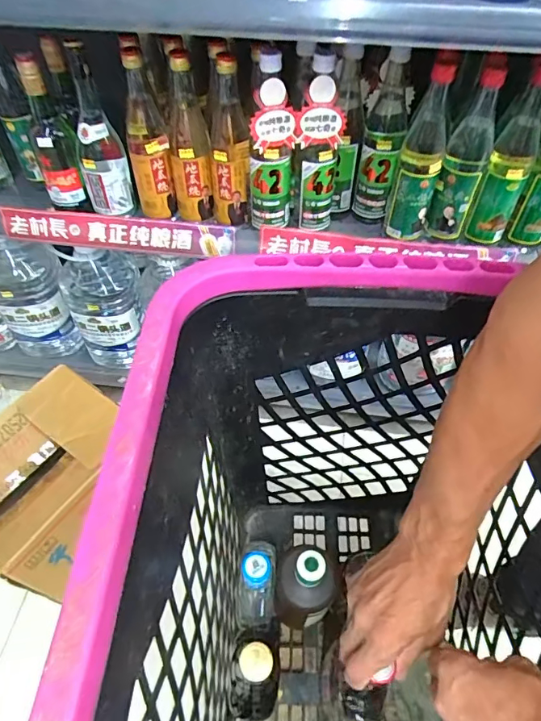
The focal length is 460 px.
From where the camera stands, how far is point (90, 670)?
218mm

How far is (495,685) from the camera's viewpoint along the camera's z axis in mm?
301

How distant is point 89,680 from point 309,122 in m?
0.657

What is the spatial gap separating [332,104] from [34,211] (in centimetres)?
52.0

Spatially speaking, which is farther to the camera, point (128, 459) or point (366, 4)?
point (366, 4)

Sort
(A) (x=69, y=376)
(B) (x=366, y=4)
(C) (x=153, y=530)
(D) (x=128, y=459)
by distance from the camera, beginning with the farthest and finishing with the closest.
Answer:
(A) (x=69, y=376) → (B) (x=366, y=4) → (C) (x=153, y=530) → (D) (x=128, y=459)

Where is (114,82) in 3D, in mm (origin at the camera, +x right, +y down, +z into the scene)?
(-231, -411, 682)

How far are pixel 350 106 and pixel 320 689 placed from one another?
2.614ft

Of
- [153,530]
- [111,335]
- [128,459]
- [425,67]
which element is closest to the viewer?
[128,459]

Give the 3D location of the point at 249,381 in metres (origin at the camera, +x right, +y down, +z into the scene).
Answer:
(-0.022, 0.022, 0.485)

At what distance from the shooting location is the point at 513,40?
1.722 feet

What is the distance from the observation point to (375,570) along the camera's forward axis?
1.282 ft

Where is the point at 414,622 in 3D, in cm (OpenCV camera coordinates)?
(11.0, 20.0, 35.3)

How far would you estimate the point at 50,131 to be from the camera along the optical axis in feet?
2.268

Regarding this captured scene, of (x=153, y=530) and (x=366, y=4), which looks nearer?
(x=153, y=530)

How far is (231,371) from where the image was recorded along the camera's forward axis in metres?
0.473

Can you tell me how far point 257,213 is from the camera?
748mm

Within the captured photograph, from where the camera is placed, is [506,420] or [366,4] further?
[366,4]

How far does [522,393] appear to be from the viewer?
11.70 inches

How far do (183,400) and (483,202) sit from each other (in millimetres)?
555

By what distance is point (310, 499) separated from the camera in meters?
0.695

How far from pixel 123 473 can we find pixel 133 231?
608 mm

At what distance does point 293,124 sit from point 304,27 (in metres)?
0.129
